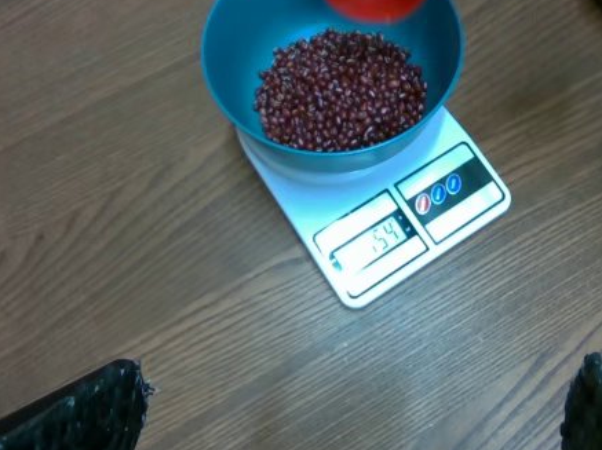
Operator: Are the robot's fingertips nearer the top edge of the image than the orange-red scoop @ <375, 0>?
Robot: No.
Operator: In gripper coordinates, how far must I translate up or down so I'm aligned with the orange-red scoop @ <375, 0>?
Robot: Move 0.078 m up.
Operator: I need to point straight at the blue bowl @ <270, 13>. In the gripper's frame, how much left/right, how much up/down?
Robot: Move 0.067 m left and 0.070 m up.
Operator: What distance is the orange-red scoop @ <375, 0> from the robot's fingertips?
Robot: 0.295 m away.
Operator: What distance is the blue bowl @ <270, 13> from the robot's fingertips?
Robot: 0.307 m away.
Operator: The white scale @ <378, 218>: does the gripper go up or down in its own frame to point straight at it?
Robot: It's down in the gripper's frame.
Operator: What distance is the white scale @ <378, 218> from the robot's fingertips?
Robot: 0.242 m away.
